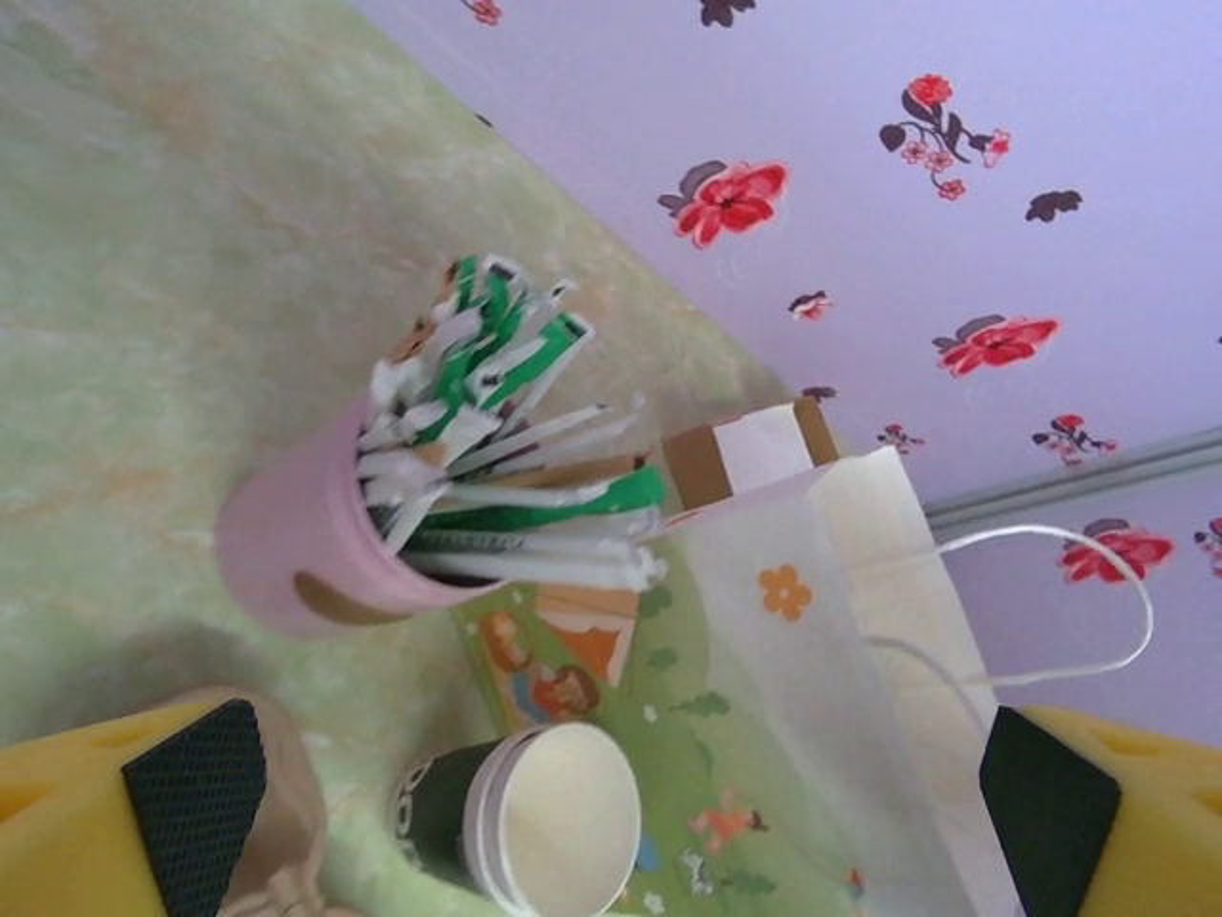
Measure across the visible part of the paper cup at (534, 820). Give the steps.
Actual size ≈ 13.2 cm
Endpoints: (396, 820), (640, 820)
Apparent size = 640 − 396 = 244 px
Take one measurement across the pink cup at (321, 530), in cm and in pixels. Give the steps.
Actual size ≈ 9.6 cm
Endpoints: (273, 464), (390, 622)
Apparent size = √((390 − 273)² + (622 − 464)²) = 197 px
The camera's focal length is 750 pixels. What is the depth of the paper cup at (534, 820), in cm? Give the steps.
Depth = focal length × actual size ÷ apparent size = 750 × 13.2 ÷ 244 = 40.6 cm
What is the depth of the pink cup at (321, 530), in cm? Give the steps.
Depth = focal length × actual size ÷ apparent size = 750 × 9.6 ÷ 197 = 36.5 cm
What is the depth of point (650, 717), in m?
0.396
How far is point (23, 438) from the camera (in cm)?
35.2
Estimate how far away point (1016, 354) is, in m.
0.794
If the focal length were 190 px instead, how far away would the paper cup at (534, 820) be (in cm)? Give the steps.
Depth = focal length × actual size ÷ apparent size = 190 × 13.2 ÷ 244 = 10.3 cm
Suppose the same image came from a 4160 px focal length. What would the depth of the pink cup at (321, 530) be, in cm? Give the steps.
Depth = focal length × actual size ÷ apparent size = 4160 × 9.6 ÷ 197 = 202.7 cm
